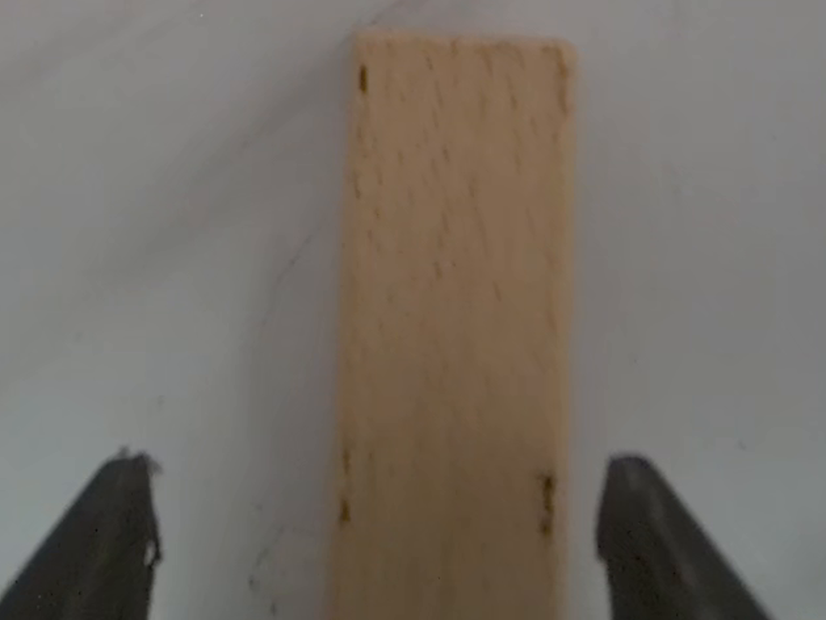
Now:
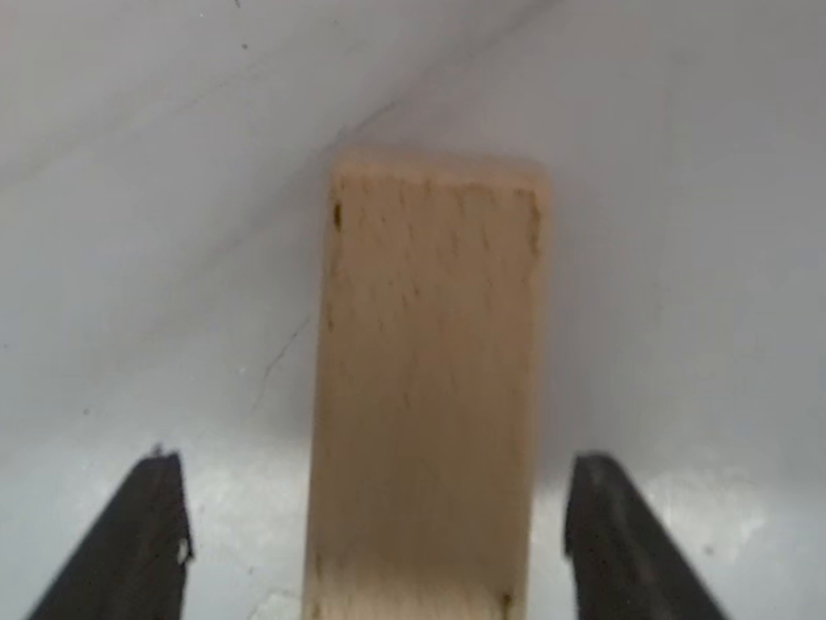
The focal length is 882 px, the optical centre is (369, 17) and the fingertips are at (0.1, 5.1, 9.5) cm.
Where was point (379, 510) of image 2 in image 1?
[411, 391]
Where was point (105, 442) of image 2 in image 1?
[97, 375]
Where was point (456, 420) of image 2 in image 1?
[489, 288]
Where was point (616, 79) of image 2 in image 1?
out of view
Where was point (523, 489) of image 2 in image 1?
[559, 360]
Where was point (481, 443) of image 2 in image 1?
[516, 311]
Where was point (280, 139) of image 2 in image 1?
[294, 36]
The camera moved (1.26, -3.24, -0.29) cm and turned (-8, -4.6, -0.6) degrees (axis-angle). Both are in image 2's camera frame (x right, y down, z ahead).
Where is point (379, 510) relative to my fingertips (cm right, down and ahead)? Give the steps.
Same point in image 1: (411, 391)
Lens distortion: small
With the camera's turn undone = (411, 391) rotated by (8, 4.6, 0.6) degrees = (476, 256)
Shift in y = 256 − 510 = -254 px
Pixels from centre = 256 − 17 = 239 px
Depth = (focal length × move down − pixels from centre × move ahead) ÷ shift = (882 × (-3.24) − 239 × (-0.29)) ÷ (-254) = (-2857.68 − (-69.31)) ÷ (-254) = -2788.37 ÷ (-254) = 11.0 cm
Right of the camera ≈ 0.1 cm
Down from the camera ≈ 5.7 cm
Offset = (right, down, depth) − fingertips = (0.1, 5.7, 11.0) − (0.1, 5.1, 9.5) = (0.0, 0.6, 1.5) cm
If I closed now, would that point be between the fingertips? maybe
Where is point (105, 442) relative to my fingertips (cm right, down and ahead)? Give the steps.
Same point in image 1: (97, 375)
Lens distortion: small
With the camera's turn undone = (97, 375) rotated by (8, 4.6, 0.6) degrees = (180, 230)
Shift in y = 230 − 442 = -212 px
Pixels from centre = 230 − 17 = 213 px
Depth = (focal length × move down − pixels from centre × move ahead) ÷ shift = (882 × (-3.24) − 213 × (-0.29)) ÷ (-212) = (-2857.68 − (-61.77)) ÷ (-212) = -2795.91 ÷ (-212) = 13.2 cm
Right of the camera ≈ -3.9 cm
Down from the camera ≈ 5.9 cm
Offset = (right, down, depth) − fingertips = (-3.9, 5.9, 13.2) − (0.1, 5.1, 9.5) = (-4.0, 0.8, 3.7) cm
If I closed now, would that point be between the fingertips? no
